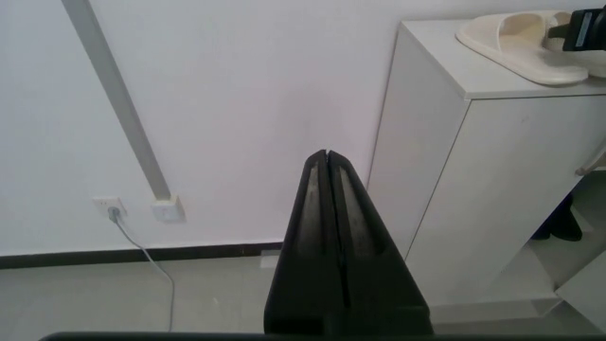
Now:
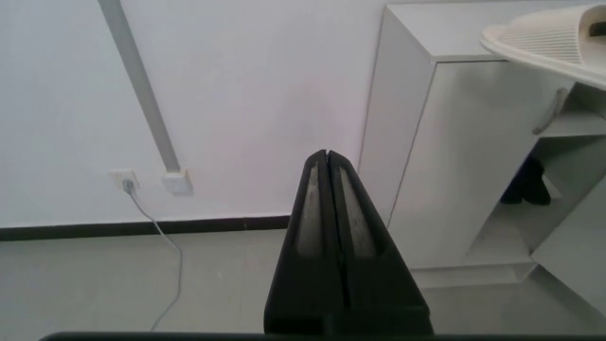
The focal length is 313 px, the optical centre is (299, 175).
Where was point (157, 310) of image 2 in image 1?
out of view
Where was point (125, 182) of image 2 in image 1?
[111, 210]
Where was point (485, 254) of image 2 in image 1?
[505, 289]
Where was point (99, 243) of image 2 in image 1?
[85, 272]
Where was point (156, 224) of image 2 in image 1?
[145, 251]
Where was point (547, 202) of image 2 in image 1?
[578, 236]
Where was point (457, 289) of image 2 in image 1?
[473, 324]
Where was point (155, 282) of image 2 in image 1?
[144, 317]
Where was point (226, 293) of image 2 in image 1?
[221, 329]
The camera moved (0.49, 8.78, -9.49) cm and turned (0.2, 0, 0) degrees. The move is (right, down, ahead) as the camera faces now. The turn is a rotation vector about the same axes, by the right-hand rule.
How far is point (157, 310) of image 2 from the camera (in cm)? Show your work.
In image 1: out of view, so can't triangulate
Estimated depth ≈ 105.8 cm
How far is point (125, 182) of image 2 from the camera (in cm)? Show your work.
In image 1: (111, 210)
Lens distortion: small
Without the rotation = (111, 210) rotated by (-0.2, 0, 0) degrees = (111, 211)
Disparity in y = 211 - 182 = 29 px
Pixels from centre = 211 - 175 = 36 px
Depth = (focal length · move down - pixels from centre · move ahead) / disparity = (313 · 8.78 - 36 · (-9.49)) / 29 = (2748.14 - (-341.64)) / 29 = 3089.78 / 29 = 106.5 cm
